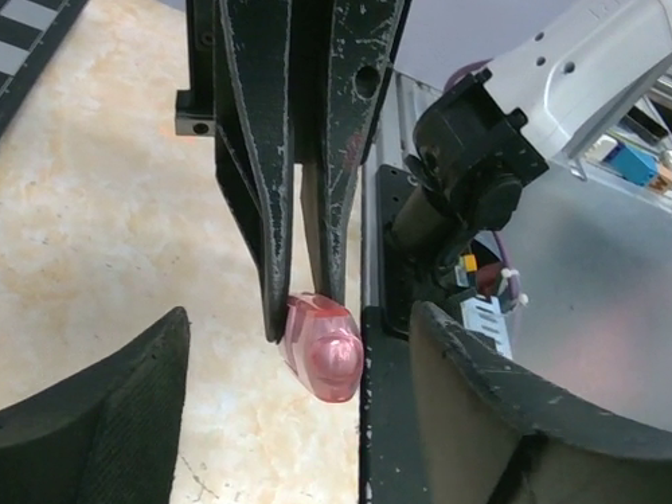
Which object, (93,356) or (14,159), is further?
(14,159)

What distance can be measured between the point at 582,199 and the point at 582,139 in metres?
0.090

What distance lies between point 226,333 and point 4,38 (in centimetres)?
29.1

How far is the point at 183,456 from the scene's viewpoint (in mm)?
310

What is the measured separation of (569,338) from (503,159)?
0.212 meters

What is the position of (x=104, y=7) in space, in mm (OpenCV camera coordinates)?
(-226, -239, 548)

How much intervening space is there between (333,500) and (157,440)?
0.827ft

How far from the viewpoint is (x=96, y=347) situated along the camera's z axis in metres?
0.327

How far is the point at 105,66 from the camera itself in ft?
1.615

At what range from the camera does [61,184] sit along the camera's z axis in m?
0.389

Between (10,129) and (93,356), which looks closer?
(93,356)

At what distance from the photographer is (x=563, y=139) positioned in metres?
0.397

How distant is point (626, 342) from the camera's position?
56.0cm

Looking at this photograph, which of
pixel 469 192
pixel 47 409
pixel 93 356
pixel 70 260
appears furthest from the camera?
pixel 469 192

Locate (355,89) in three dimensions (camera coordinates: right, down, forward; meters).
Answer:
(0.005, -0.047, 0.169)

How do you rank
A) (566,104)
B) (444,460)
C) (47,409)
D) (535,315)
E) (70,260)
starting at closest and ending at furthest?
(47,409), (444,460), (70,260), (566,104), (535,315)

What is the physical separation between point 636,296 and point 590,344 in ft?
0.424

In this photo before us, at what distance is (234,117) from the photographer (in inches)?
7.55

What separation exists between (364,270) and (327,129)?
0.305 meters

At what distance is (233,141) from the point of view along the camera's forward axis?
195 millimetres

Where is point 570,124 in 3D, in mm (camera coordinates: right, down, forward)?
(155, -85, 392)

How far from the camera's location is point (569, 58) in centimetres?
37.1

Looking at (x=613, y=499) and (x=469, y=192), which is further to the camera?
(x=469, y=192)
